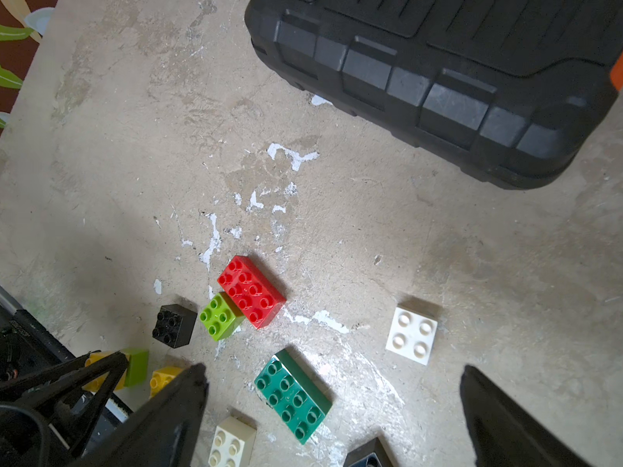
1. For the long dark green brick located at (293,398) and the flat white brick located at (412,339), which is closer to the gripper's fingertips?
flat white brick
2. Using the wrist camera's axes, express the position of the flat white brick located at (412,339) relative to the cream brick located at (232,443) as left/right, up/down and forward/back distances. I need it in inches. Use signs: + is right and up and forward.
(5.9, 3.8, -1.2)
